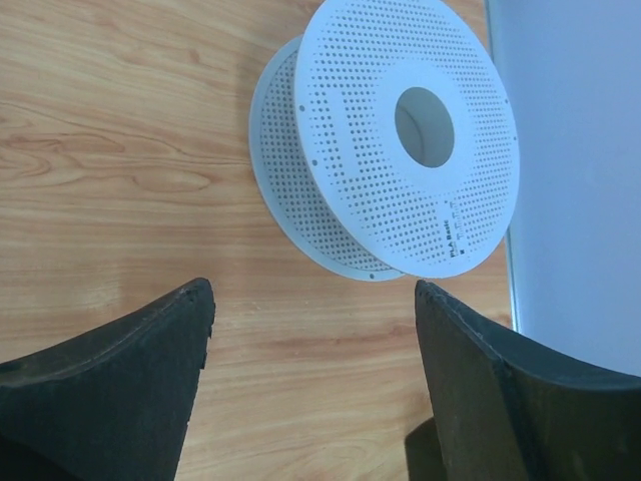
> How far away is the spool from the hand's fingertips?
14.3 cm
